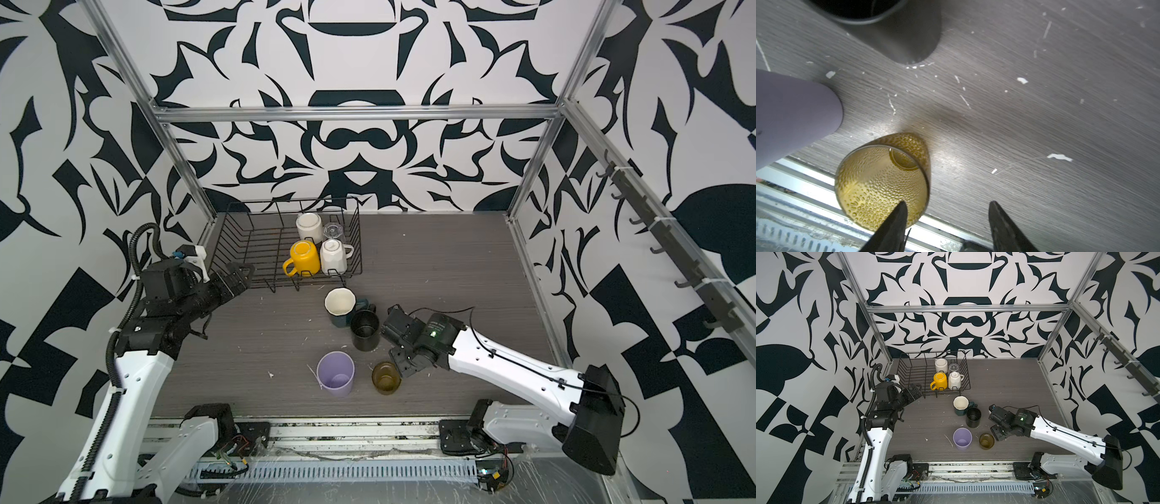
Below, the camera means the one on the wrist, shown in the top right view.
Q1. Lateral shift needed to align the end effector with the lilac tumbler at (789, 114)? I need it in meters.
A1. 0.131 m left

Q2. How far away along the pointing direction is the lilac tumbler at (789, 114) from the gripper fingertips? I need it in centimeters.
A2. 4.3 cm

